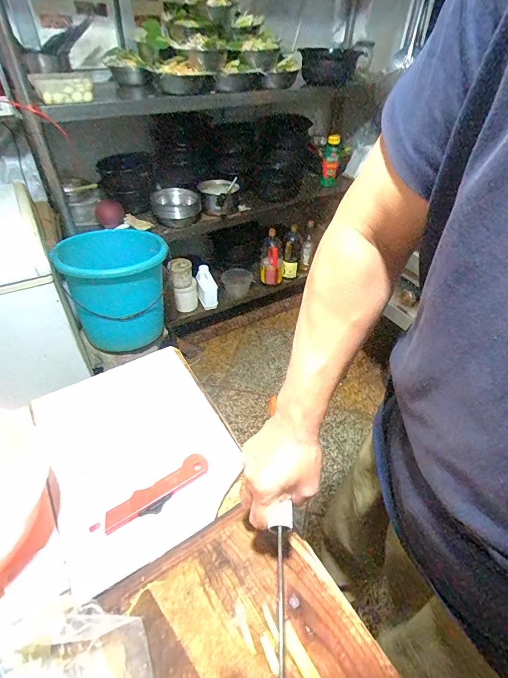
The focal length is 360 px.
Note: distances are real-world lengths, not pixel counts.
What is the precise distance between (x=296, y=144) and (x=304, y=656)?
178.6cm

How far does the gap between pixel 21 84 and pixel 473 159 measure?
1277 millimetres

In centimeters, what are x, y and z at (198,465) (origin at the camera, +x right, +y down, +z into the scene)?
(-8.4, 19.2, 55.2)

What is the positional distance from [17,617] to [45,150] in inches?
57.50

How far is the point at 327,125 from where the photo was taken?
1.642 metres

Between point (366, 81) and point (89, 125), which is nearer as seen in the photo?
point (89, 125)

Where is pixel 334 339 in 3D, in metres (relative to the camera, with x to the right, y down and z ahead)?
(0.082, 0.001, 0.374)

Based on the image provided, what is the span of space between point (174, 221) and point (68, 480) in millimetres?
1133

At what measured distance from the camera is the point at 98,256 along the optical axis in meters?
1.048

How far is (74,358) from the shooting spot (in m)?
1.108

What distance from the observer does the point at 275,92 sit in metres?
1.352

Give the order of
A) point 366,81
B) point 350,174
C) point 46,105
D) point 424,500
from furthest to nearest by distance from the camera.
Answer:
point 350,174, point 366,81, point 46,105, point 424,500

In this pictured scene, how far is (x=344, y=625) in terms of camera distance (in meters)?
0.411

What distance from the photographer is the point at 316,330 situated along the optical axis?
385mm

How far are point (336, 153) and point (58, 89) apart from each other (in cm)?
117.5

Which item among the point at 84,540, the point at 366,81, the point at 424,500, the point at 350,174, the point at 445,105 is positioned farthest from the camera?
the point at 350,174

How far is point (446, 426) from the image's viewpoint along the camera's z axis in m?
0.275

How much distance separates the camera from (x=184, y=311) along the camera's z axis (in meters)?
1.719

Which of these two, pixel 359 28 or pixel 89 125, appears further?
pixel 359 28

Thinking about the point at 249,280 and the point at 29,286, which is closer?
the point at 29,286

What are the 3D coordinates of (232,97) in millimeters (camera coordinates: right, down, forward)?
(-74, -840, 1271)

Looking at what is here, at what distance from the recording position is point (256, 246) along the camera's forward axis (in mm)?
1879

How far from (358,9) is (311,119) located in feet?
1.629
